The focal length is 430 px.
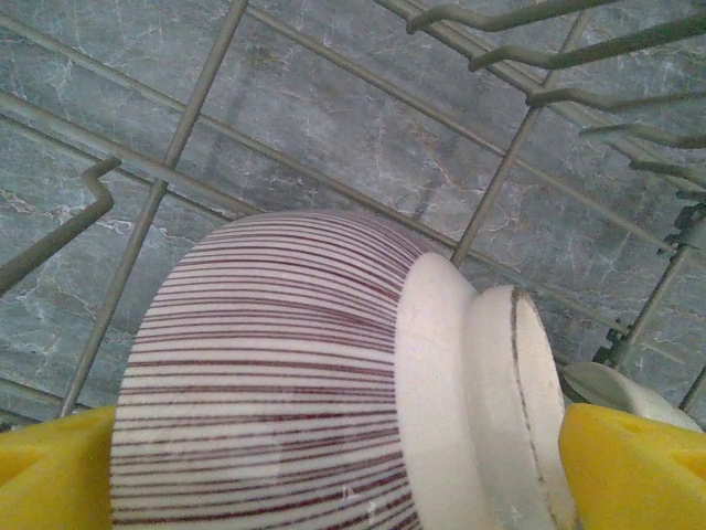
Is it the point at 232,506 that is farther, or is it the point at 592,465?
the point at 592,465

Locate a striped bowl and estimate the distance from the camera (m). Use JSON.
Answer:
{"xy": [265, 364], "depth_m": 0.069}

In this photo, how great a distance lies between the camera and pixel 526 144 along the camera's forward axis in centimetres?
20.0

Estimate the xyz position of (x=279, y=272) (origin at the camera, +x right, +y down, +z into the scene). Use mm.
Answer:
(-15, 2, 81)

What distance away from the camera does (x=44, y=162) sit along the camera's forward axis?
171 millimetres

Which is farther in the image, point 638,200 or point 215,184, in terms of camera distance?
point 638,200

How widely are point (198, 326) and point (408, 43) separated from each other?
6.25 inches

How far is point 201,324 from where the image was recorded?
75 mm

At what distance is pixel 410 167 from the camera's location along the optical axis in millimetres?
194

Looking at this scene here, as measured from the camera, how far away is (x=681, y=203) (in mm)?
218

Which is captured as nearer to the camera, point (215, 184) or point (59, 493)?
point (59, 493)

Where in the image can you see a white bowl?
(623, 389)

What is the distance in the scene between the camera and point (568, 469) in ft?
0.301

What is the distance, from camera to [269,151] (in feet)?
0.602

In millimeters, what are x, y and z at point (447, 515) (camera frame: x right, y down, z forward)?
(15, 41, 70)

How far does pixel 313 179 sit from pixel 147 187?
2.73 inches

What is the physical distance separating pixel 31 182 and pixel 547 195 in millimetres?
225

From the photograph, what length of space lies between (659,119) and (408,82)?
0.126 m

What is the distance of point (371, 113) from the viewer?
0.187 meters
